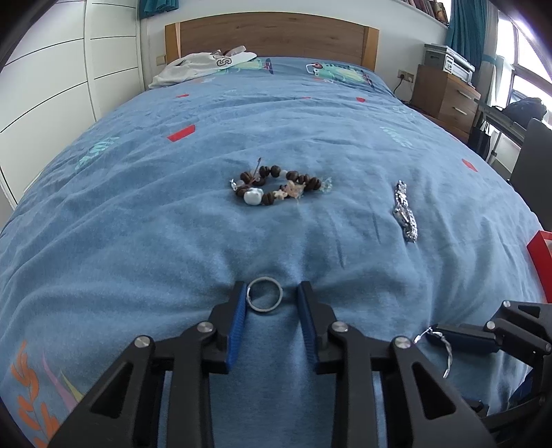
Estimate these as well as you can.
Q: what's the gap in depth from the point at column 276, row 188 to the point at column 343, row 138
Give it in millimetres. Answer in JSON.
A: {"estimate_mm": 80}
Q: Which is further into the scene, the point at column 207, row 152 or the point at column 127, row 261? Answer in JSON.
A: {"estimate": "point at column 207, row 152"}
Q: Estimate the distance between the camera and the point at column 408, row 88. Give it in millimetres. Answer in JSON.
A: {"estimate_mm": 1242}
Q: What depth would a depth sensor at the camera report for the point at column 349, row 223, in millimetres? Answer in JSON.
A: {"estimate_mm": 143}
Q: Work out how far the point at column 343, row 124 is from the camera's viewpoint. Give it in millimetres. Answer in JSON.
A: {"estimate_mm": 296}
